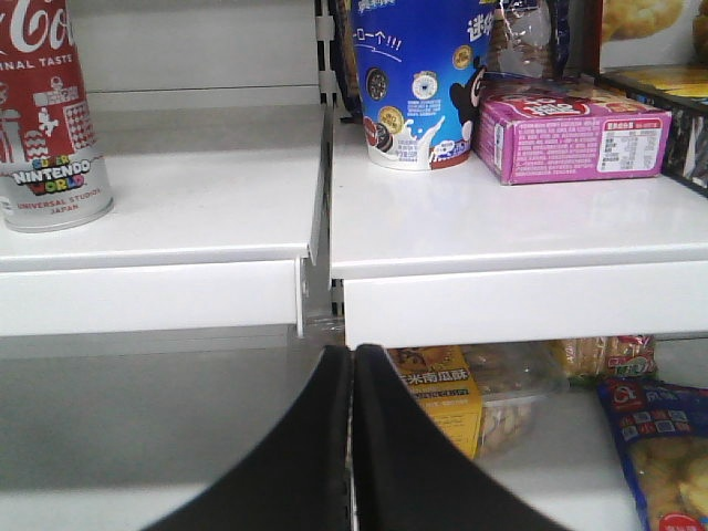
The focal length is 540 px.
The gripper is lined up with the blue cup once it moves 0.037 m right and 0.049 m up.
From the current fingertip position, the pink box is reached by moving 0.119 m right, 0.023 m up and 0.190 m forward.
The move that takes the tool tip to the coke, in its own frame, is 0.139 m left, 0.034 m up and 0.157 m forward.
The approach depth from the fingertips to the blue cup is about 0.223 m.
